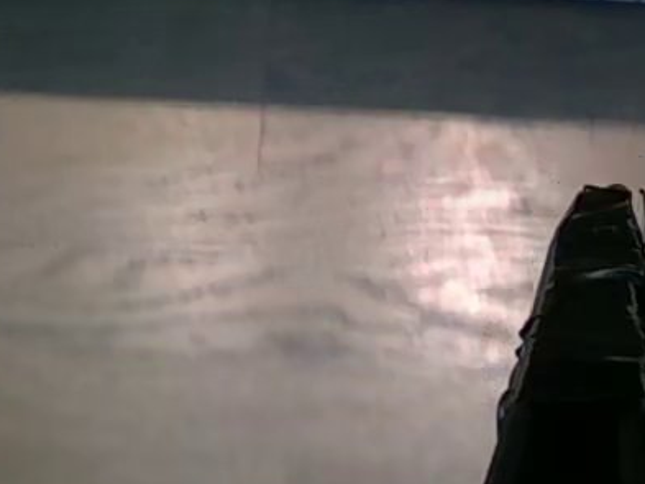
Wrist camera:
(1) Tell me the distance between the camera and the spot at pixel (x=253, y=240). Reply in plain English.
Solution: I'd say 0.725 m.
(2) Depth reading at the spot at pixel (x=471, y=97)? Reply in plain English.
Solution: 0.715 m from the camera.
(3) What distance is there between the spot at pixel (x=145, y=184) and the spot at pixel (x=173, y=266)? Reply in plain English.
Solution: approx 0.059 m
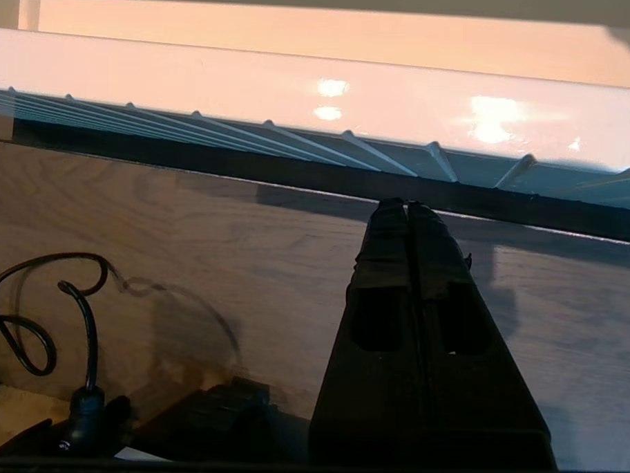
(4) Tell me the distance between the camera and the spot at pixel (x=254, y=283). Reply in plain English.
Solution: I'd say 0.592 m.
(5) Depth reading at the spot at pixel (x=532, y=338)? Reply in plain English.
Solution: 0.480 m from the camera.
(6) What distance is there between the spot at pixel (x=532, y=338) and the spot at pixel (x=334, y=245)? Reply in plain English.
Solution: approx 0.256 m
